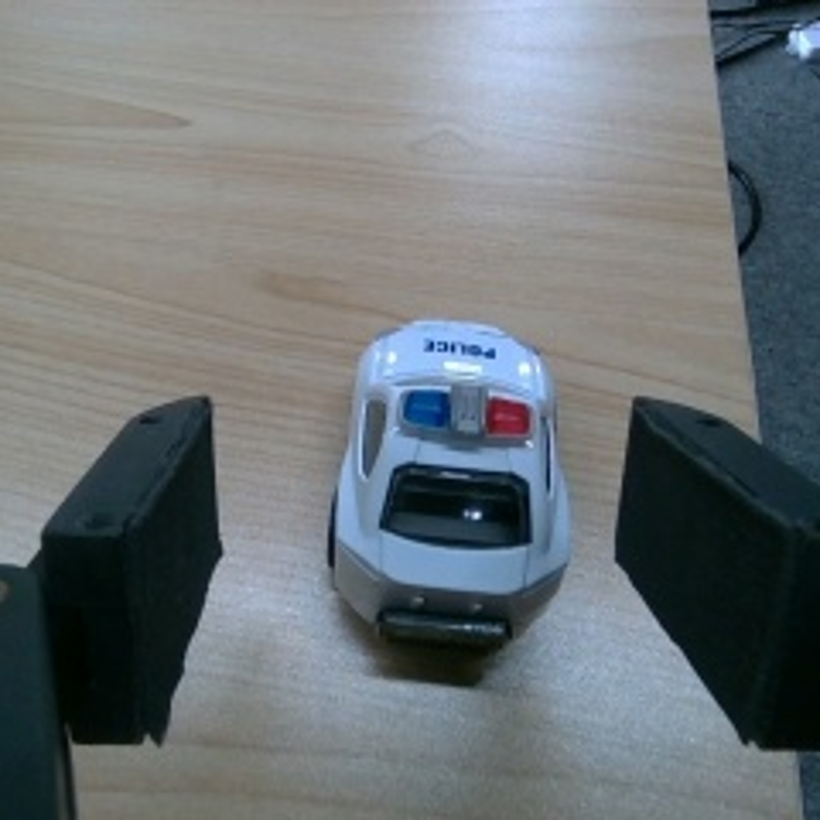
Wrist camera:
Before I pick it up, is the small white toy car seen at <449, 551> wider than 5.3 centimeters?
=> Nope.
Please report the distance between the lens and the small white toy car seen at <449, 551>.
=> The depth is 11.9 centimeters.
